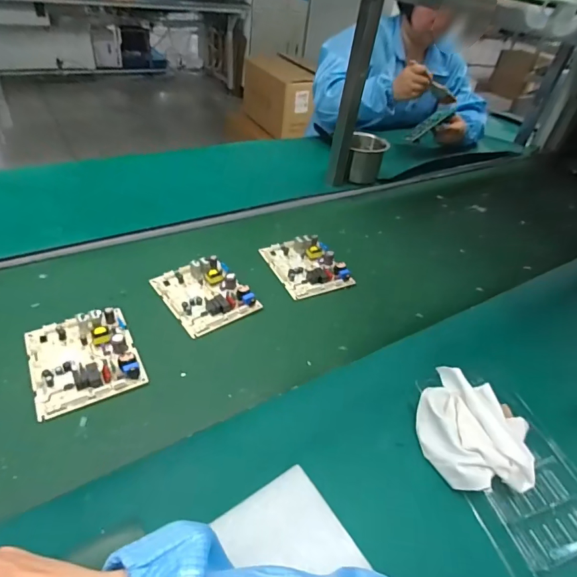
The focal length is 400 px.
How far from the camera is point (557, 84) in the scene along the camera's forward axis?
1.272m

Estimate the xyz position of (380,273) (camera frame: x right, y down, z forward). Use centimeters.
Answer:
(16.8, -2.7, 73.5)

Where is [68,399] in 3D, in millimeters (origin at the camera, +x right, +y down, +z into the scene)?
(-254, 129, 466)

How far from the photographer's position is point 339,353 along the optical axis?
0.571m

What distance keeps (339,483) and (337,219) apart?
56.4 centimetres

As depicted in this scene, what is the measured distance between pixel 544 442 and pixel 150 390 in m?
0.469

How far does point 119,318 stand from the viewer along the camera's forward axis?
1.836 ft

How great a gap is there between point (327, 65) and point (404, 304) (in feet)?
2.846

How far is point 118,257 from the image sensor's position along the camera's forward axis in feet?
2.197

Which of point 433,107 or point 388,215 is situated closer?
point 388,215

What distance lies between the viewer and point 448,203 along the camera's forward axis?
1.012 m

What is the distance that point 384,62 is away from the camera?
1264mm

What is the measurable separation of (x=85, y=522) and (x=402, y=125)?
1.452m

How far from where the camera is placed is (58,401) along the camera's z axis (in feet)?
1.513

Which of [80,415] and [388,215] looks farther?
[388,215]

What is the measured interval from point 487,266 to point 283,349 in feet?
1.538

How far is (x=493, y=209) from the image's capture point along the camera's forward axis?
1.013 meters

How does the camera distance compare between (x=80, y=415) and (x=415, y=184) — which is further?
(x=415, y=184)

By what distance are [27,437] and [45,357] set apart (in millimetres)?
111

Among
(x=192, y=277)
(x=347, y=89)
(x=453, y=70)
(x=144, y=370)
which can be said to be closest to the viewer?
(x=144, y=370)

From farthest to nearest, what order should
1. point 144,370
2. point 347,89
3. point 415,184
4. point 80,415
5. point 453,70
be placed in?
point 453,70
point 415,184
point 347,89
point 144,370
point 80,415

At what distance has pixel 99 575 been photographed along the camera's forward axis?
214 millimetres

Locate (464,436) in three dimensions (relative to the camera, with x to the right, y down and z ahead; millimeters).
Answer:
(193, 161, 440)
